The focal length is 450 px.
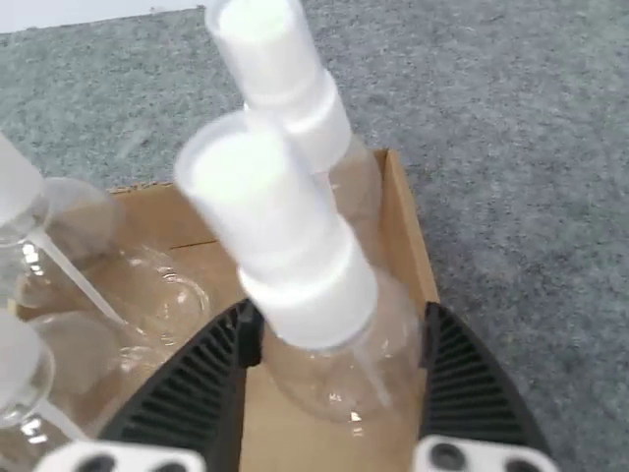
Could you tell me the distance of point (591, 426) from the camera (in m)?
0.175

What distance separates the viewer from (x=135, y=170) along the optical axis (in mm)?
253

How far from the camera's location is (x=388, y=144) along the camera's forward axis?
236 mm

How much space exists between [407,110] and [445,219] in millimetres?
65

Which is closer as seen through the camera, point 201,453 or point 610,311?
point 201,453

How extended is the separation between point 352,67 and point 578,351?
0.610ft

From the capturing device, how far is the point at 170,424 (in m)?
0.086

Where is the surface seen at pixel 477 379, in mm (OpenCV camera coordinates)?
(35, 31, 95)

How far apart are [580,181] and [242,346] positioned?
7.74 inches

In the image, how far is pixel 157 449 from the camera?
77 millimetres

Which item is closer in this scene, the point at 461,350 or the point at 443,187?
the point at 461,350

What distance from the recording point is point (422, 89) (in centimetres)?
24.7

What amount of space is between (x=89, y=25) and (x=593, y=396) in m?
0.358

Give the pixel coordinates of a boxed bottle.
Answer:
(335,383)

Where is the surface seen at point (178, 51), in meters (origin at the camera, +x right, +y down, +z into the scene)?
(-0.085, -0.116, 0.287)

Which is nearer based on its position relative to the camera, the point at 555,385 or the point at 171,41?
the point at 555,385

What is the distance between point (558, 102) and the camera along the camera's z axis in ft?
0.800

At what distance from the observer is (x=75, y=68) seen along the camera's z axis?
29.5 centimetres
